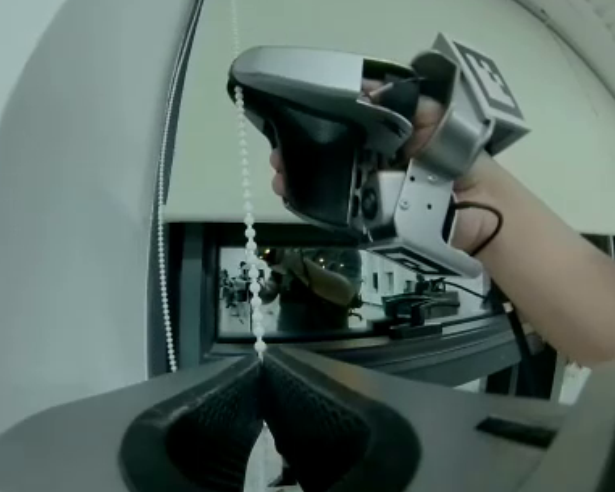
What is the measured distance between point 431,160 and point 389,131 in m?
0.03

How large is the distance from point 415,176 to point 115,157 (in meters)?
0.25

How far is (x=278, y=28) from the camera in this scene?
1.040 ft

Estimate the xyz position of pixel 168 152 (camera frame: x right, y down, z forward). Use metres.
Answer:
(-0.184, -0.129, 0.280)

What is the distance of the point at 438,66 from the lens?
4.51 inches

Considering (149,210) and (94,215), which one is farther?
(149,210)

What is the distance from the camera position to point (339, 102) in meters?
0.12

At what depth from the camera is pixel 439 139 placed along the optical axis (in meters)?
0.12

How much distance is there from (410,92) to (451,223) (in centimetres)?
7.8

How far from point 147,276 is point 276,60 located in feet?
0.91

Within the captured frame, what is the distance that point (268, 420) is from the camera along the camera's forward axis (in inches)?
3.90

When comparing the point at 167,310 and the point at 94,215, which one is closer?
the point at 94,215

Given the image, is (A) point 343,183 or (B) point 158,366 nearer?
(A) point 343,183

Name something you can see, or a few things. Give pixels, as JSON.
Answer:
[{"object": "bead chain", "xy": [247, 200]}]

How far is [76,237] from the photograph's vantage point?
135 millimetres

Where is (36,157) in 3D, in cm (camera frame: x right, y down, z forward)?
(-16.3, -5.5, 8.6)

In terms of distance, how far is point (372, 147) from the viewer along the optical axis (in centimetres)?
15.2

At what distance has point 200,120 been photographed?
0.27m
